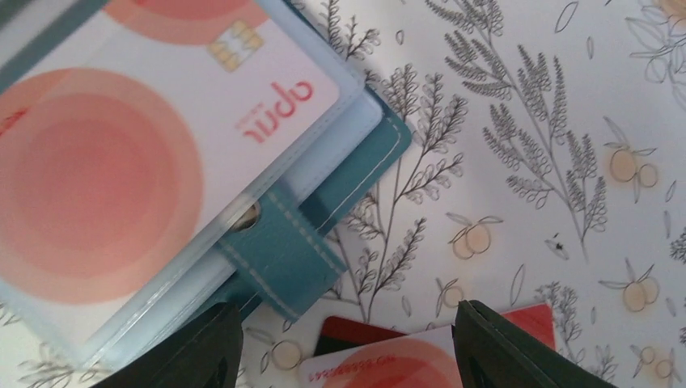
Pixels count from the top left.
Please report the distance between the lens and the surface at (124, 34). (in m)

~0.082 m.

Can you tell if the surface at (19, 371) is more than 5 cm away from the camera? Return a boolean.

True

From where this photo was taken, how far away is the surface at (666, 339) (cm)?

~12.6 cm.

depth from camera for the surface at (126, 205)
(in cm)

~8.0 cm.

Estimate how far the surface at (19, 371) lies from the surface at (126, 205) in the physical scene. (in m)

~0.058 m.

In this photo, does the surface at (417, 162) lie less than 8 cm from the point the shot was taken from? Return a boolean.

False

